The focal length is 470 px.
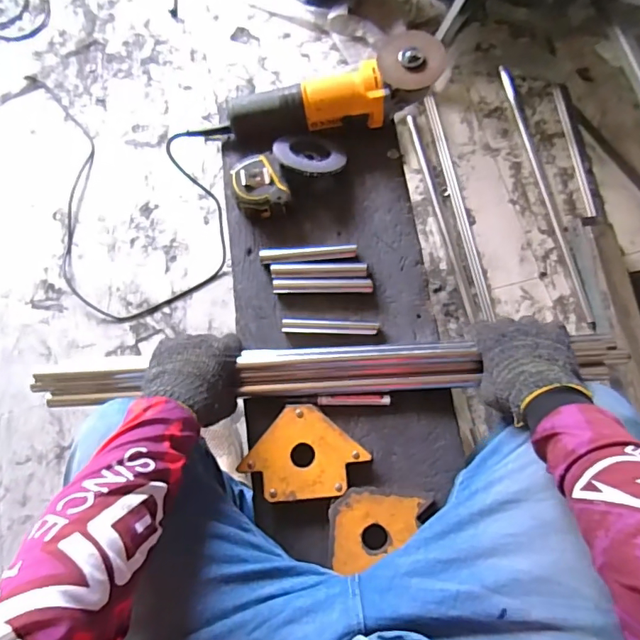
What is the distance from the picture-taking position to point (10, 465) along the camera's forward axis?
3.092 ft

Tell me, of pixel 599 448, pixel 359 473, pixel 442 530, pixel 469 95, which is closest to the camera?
pixel 599 448

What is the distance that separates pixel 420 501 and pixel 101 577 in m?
0.327

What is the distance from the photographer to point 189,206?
3.494ft

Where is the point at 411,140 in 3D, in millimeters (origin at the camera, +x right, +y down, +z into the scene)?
(212, -413, 1077)

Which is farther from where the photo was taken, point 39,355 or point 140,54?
point 140,54

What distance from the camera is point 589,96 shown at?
110.2cm

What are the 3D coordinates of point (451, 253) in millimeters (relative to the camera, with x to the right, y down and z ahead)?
(286, -144, 1016)

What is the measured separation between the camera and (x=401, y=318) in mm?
584

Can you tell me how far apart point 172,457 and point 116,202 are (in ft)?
2.778

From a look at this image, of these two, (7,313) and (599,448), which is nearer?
(599,448)

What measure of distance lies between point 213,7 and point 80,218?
2.095 ft

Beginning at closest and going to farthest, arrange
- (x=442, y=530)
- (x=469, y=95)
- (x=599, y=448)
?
(x=599, y=448)
(x=442, y=530)
(x=469, y=95)

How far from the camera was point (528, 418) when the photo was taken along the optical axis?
1.445 ft

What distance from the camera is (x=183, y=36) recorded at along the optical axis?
3.856 ft

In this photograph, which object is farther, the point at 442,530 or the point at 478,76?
the point at 478,76

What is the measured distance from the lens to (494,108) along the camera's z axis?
3.595 feet

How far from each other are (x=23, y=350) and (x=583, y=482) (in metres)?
1.063

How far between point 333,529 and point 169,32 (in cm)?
123.0

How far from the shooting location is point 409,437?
1.794ft

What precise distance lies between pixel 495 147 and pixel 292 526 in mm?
944

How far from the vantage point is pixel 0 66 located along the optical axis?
116.3cm

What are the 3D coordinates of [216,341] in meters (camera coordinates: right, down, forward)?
(-0.117, 0.024, 0.528)
